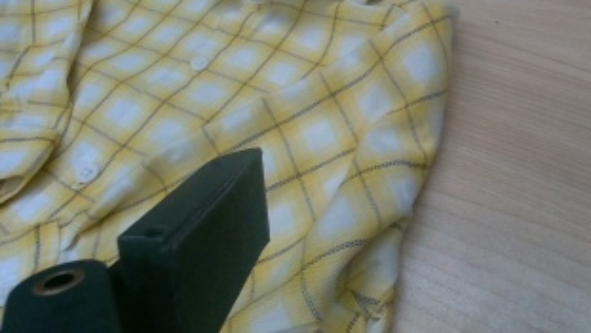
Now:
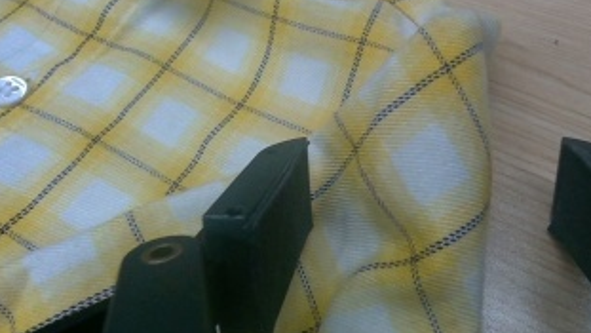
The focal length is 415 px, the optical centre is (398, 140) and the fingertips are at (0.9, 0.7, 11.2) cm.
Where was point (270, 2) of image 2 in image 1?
[333, 10]
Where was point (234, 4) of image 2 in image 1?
[313, 13]
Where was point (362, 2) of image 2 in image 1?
[382, 6]
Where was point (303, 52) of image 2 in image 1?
[350, 33]
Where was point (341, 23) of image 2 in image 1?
[371, 17]
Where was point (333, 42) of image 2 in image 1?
[367, 27]
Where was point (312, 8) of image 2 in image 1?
[355, 10]
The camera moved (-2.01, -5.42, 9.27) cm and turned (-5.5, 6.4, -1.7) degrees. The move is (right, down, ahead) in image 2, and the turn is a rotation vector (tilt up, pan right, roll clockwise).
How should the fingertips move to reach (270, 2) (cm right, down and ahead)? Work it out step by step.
In image 1: (333, 10)
Lens distortion: small
With the camera's turn undone = (333, 10) rotated by (5.5, -6.4, 1.7) degrees = (286, -42)
Disparity in y = -42 - 2 = -44 px
Pixels from centre = -42 - 140 = -182 px
Depth = (focal length · move down - pixels from centre · move ahead) / disparity = (415 · (-5.42) - (-182) · 9.27) / (-44) = (-2249.3 - (-1687.14)) / (-44) = -562.16 / (-44) = 12.8 cm
Right of the camera = (x - centre x) · depth / focal length = (270 - 398) · 12.8 / 415 = -3.9 cm
Down from the camera = (y - centre y) · depth / focal length = (2 - 140) · 12.8 / 415 = -4.3 cm
Offset = (right, down, depth) - fingertips = (-3.9, -4.3, 12.8) - (0.9, 0.7, 11.2) = (-4.8, -5.0, 1.6) cm
Would closing now pinch that exact spot? no
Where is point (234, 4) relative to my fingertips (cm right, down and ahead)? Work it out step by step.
In image 1: (313, 13)
Lens distortion: small
With the camera's turn undone = (313, 13) rotated by (5.5, -6.4, 1.7) degrees = (264, -40)
Disparity in y = -40 - 4 = -44 px
Pixels from centre = -40 - 140 = -180 px
Depth = (focal length · move down - pixels from centre · move ahead) / disparity = (415 · (-5.42) - (-180) · 9.27) / (-44) = (-2249.3 - (-1668.6)) / (-44) = -580.7 / (-44) = 13.2 cm
Right of the camera = (x - centre x) · depth / focal length = (234 - 398) · 13.2 / 415 = -5.2 cm
Down from the camera = (y - centre y) · depth / focal length = (4 - 140) · 13.2 / 415 = -4.3 cm
Offset = (right, down, depth) - fingertips = (-5.2, -4.3, 13.2) - (0.9, 0.7, 11.2) = (-6.1, -5.0, 2.0) cm
Would closing now pinch that exact spot? no
